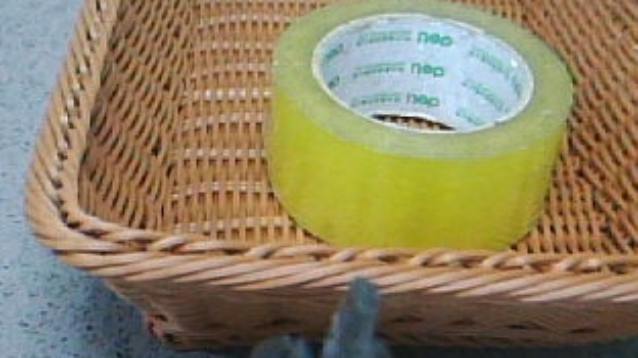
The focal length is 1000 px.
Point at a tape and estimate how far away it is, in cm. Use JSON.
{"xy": [418, 109], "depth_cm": 41.9}
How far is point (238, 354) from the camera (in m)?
0.336
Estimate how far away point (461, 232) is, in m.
0.342
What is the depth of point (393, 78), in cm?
40.8
